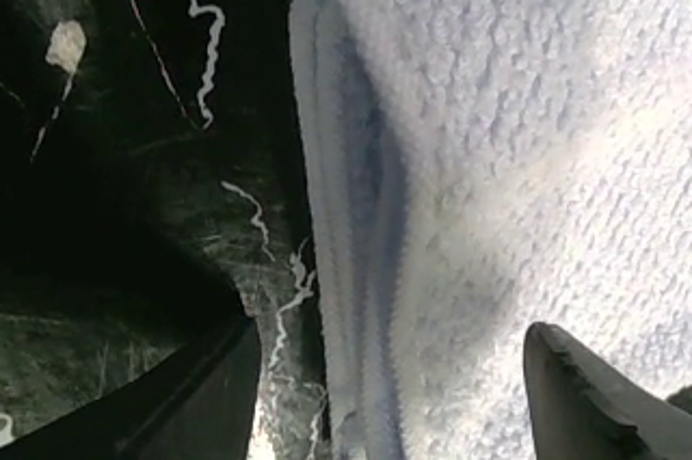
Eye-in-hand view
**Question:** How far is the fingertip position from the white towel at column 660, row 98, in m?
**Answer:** 0.063

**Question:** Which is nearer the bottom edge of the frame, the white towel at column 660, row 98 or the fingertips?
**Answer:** the fingertips

